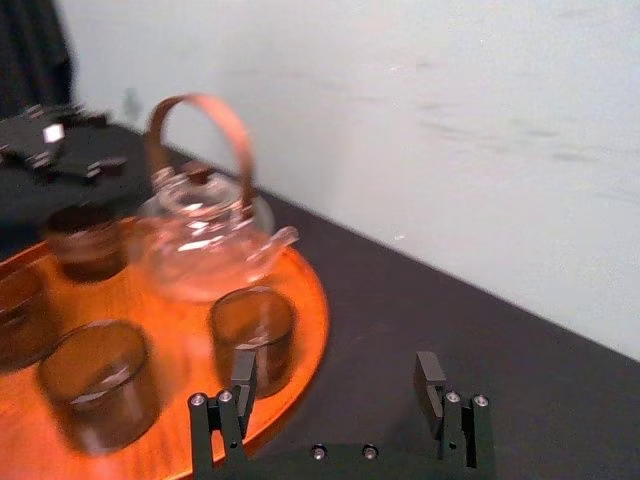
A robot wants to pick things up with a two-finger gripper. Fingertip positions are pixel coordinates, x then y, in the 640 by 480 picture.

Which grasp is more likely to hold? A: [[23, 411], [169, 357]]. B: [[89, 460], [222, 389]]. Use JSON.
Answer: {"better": "A", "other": "slips"}

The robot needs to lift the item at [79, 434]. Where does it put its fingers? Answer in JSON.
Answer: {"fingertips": [[25, 417], [169, 361]]}

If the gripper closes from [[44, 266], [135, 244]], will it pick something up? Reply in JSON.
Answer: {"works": true}

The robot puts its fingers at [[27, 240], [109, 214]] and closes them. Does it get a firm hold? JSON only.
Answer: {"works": false, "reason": "slips"}

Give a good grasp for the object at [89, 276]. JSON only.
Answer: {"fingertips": [[35, 254], [133, 235]]}

